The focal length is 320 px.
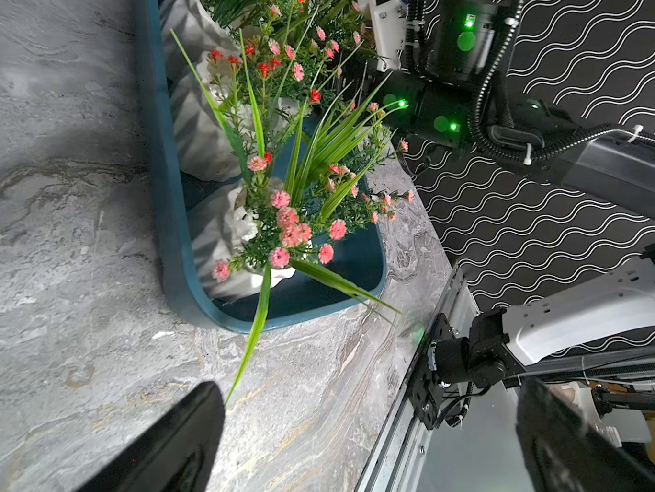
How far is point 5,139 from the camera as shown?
240mm

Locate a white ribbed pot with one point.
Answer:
(231, 245)

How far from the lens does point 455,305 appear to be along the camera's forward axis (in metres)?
0.70

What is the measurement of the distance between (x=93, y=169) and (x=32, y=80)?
6.9cm

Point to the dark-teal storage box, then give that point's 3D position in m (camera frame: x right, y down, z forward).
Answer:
(167, 195), at (-0.108, -0.034, 0.239)

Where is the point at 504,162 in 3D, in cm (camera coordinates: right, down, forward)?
(17.8, -7.9, 29.4)

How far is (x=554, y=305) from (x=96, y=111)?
527 millimetres

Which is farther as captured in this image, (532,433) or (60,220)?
(60,220)

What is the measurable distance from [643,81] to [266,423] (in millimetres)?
718

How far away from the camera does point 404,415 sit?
0.46 meters

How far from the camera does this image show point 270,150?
8.67 inches

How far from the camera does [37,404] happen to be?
0.725ft

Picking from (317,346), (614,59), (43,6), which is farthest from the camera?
(614,59)

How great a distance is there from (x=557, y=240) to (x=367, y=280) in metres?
0.49

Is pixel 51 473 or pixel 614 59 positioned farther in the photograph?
pixel 614 59

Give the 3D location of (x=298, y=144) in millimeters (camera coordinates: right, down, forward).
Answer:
(-19, -66, 222)

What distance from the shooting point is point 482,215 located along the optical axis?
2.264ft

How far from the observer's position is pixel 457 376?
49.7 cm

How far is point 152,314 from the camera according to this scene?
275 mm
